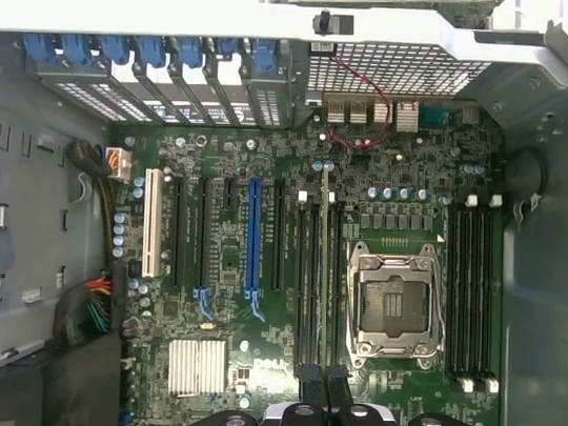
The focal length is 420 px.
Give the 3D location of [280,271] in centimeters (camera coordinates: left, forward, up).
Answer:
(0.3, 33.6, -4.8)

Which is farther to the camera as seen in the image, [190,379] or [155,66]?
[190,379]

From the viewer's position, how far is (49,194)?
27.1 cm

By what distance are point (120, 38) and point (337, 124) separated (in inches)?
6.98

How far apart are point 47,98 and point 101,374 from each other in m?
0.185

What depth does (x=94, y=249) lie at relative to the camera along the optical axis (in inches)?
12.90

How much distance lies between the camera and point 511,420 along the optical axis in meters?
0.313

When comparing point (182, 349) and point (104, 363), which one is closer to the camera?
point (104, 363)

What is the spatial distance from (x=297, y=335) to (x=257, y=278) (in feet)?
0.186

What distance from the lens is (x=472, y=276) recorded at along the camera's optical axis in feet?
1.092

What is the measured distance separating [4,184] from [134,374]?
0.184 meters

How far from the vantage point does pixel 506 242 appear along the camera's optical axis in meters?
0.333

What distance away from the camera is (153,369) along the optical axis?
1.105 feet

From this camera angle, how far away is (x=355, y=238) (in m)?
0.338

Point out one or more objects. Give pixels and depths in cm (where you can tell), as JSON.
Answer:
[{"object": "empty cpu socket", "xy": [391, 304], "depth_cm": 33.2}, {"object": "ram", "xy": [325, 271]}, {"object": "motherboard", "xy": [229, 315], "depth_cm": 33.8}]

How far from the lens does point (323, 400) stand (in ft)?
0.362

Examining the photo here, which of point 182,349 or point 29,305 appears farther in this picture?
point 182,349

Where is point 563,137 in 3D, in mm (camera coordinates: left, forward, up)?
(-182, 261, 49)
